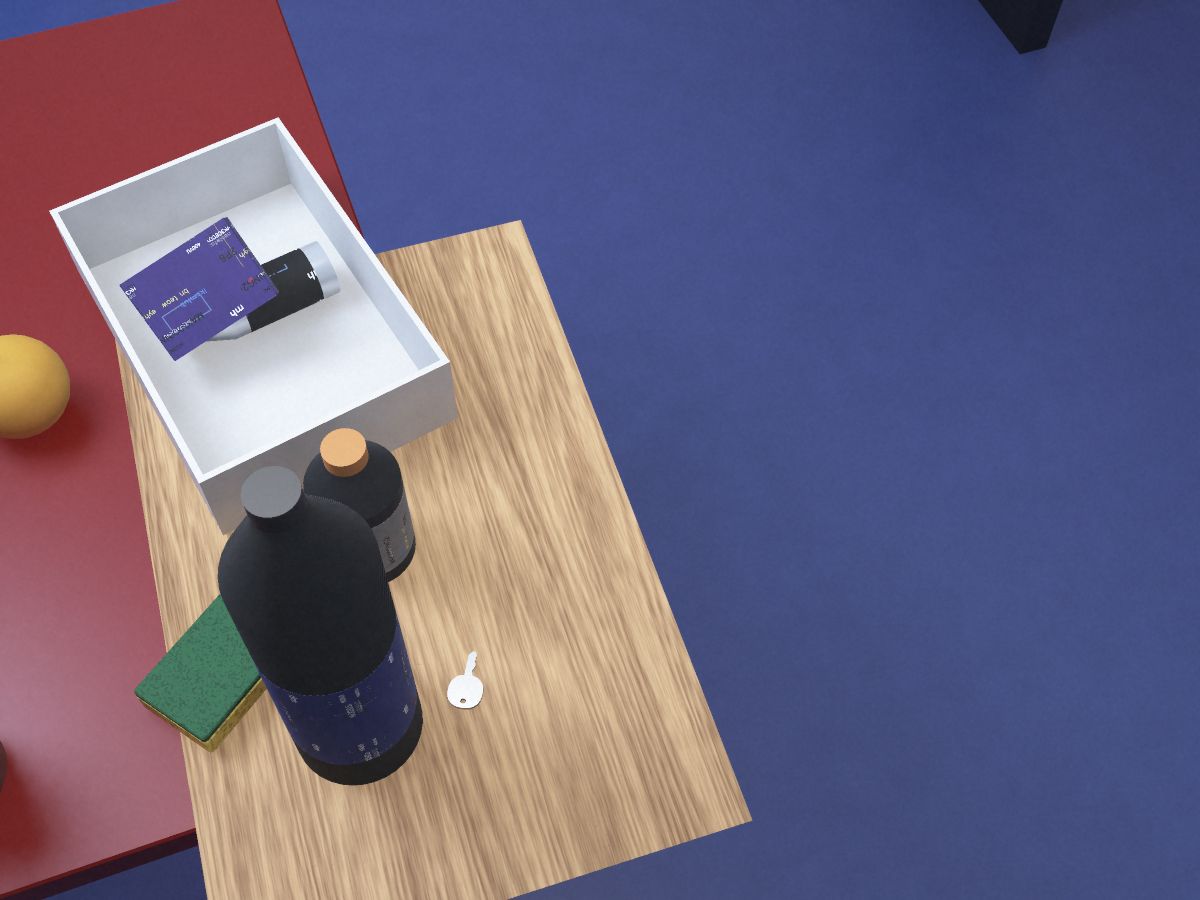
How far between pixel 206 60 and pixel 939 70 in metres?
1.622

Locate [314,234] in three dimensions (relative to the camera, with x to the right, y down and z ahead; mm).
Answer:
(-246, -185, 1182)

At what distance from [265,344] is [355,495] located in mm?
256

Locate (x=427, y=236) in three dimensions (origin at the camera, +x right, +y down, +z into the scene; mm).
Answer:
(-290, -359, 2310)

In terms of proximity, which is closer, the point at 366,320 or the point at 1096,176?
the point at 366,320

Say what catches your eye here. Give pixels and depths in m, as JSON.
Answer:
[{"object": "sponge", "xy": [204, 680], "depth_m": 0.935}, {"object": "key", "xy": [466, 687], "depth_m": 0.959}]

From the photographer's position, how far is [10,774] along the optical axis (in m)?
0.926

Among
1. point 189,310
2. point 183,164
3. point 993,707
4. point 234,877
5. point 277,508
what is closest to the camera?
point 277,508

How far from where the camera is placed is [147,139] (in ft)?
4.089

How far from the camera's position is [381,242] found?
2302 millimetres

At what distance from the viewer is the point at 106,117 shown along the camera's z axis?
126.1cm

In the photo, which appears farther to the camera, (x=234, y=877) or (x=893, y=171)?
(x=893, y=171)

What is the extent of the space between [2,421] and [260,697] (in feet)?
0.960

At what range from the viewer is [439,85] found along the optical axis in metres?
2.506

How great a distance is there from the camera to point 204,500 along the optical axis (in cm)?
103.0

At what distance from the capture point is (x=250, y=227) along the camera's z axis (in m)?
1.186

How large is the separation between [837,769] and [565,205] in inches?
41.86

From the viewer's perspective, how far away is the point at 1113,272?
2278 mm
